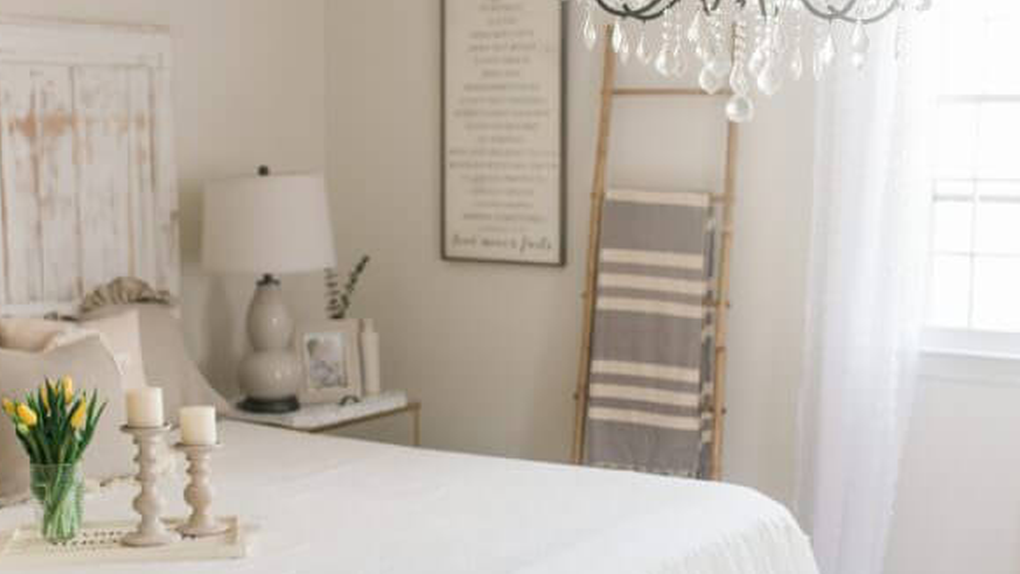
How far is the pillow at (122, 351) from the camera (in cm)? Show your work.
Endpoints: (112, 311), (128, 390)
Real size ≈ 22.4 cm
Apparent size = sqrt((128 - 112)^2 + (390 - 311)^2) = 81 px
Focal length ≈ 1680 px
Depth = focal length * real size / apparent size = 1680 * 22.4 / 81 = 464.6 cm
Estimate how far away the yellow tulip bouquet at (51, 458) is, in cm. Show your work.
Endpoints: (32, 389), (74, 540)
Real size ≈ 32.2 cm
Apparent size = sqrt((74 - 32)^2 + (540 - 389)^2) = 157 px
Depth = focal length * real size / apparent size = 1680 * 32.2 / 157 = 344.6 cm
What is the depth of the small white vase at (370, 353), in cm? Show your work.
Endpoints: (368, 319), (373, 396)
Real size ≈ 25.9 cm
Apparent size = sqrt((373 - 368)^2 + (396 - 319)^2) = 77 px
Depth = focal length * real size / apparent size = 1680 * 25.9 / 77 = 565.1 cm
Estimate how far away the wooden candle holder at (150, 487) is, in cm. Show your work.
Endpoints: (149, 427), (149, 548)
Real size ≈ 24.9 cm
Apparent size = 548 - 427 = 121 px
Depth = focal length * real size / apparent size = 1680 * 24.9 / 121 = 345.7 cm
